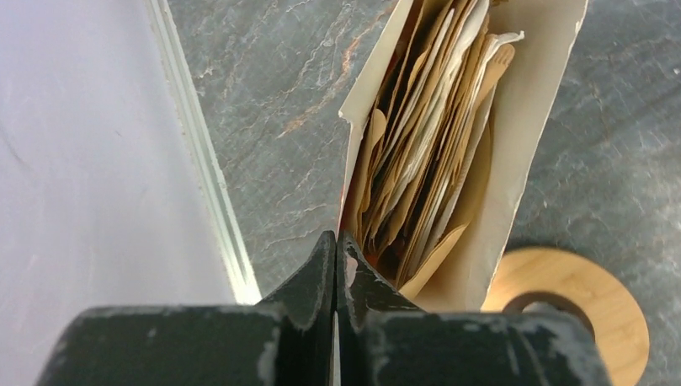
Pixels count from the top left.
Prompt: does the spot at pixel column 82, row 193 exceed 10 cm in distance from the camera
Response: Yep

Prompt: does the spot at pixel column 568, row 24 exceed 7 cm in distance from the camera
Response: Yep

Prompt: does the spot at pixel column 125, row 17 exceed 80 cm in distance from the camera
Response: Nope

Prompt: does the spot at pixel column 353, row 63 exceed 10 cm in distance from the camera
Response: Yep

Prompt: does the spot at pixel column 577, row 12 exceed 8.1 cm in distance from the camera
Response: Yep

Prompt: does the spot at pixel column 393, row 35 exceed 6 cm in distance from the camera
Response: Yep

